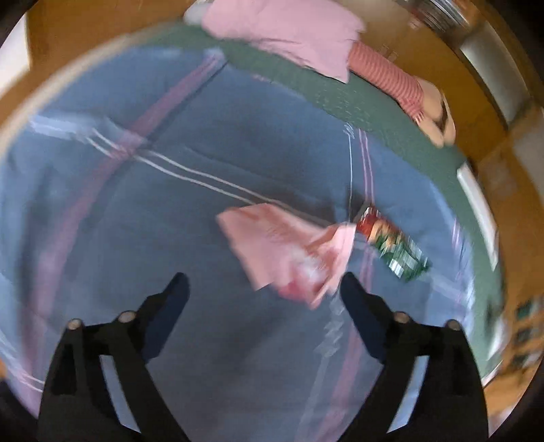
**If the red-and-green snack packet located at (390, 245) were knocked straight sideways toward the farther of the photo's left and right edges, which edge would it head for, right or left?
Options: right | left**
left

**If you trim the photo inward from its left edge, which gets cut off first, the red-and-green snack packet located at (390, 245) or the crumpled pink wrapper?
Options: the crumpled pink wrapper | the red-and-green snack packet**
the crumpled pink wrapper

